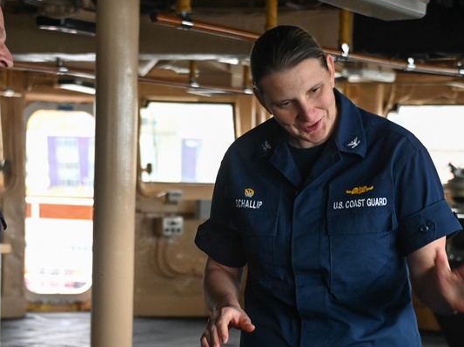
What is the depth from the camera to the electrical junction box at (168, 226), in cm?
1050.0
